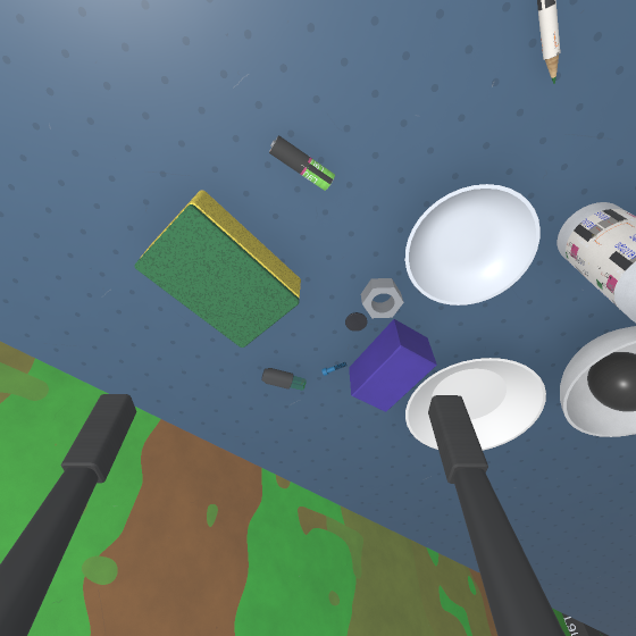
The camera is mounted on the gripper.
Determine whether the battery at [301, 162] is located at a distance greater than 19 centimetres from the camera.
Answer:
Yes
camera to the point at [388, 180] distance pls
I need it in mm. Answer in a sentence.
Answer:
The distance from the camera to the point at [388, 180] is 316 millimetres.
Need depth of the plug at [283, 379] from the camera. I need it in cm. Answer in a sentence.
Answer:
In camera coordinates, the plug at [283, 379] has a depth of 42 centimetres.
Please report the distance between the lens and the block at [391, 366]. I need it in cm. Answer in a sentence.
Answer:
In this image, the depth of the block at [391, 366] is roughly 37 centimetres.
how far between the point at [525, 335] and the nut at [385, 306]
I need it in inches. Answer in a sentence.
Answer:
Taking depth into account, the point at [525, 335] and the nut at [385, 306] are 6 inches apart.
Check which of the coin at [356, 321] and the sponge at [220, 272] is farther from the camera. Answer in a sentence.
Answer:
Comparing the sponge at [220, 272] and the coin at [356, 321], the more distant object is the coin.
